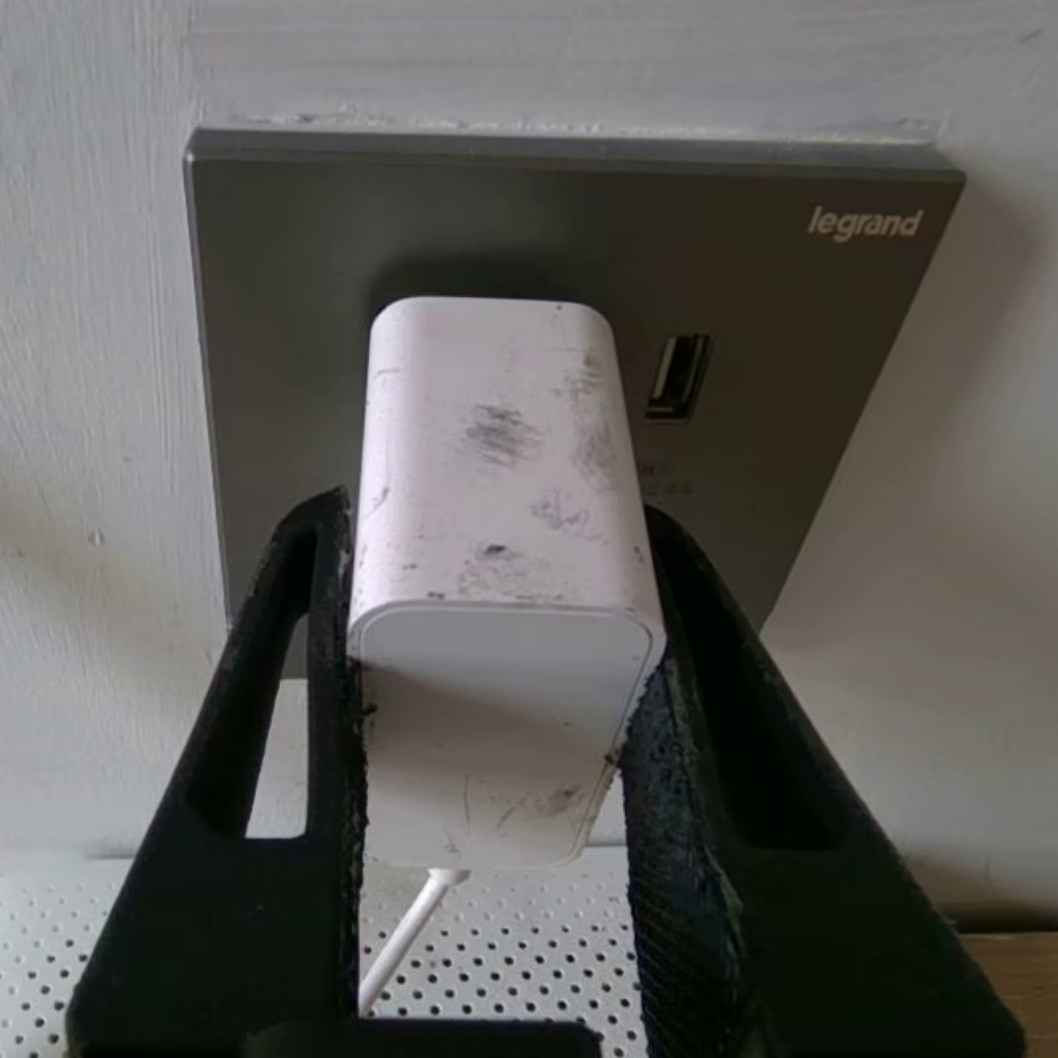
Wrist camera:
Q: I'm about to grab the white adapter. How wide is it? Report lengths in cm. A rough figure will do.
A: 3 cm
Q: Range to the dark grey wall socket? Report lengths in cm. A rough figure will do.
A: 13 cm
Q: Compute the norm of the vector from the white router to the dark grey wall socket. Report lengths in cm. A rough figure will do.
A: 18 cm
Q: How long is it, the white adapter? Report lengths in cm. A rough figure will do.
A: 7 cm
